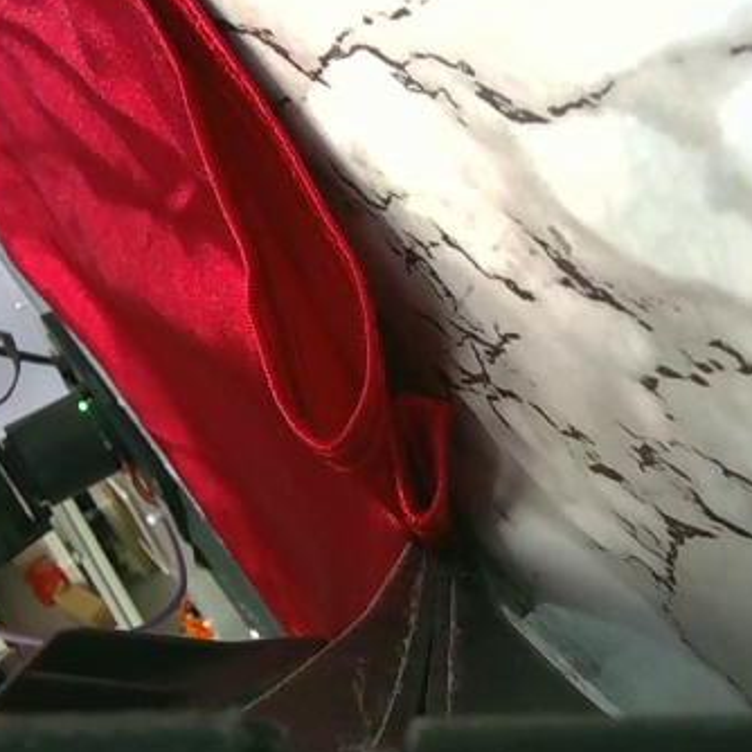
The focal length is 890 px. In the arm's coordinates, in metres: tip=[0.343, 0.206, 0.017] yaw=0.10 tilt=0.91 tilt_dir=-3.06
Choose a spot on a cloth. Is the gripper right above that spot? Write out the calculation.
Cloth: at (151, 199)
Going straight down, the gripper lands at: (454, 556)
Error right in the image ~ -0.108 m
Error up in the image ~ 0.015 m
Image right, in the arm's axes = (cos(yaw), sin(yaw)) = (cos(0.10), sin(0.10)) = (0.995, 0.100)
Image up, in the arm's axes = (-sin(yaw), cos(yaw)) = (-0.100, 0.995)
Move = error right * image right + error up * image up = -0.108 * (0.995, 0.100) + 0.015 * (-0.100, 0.995) = (-0.109, 0.004) m
Target = tip + move = (0.343, 0.206) + (-0.109, 0.004) = (0.234, 0.210) m
Distance to move = sqrt((-0.109)**2 + 0.004**2) = 0.109 m
Lined up (within 0.02 m)? 0.109 >= 0.02, so no
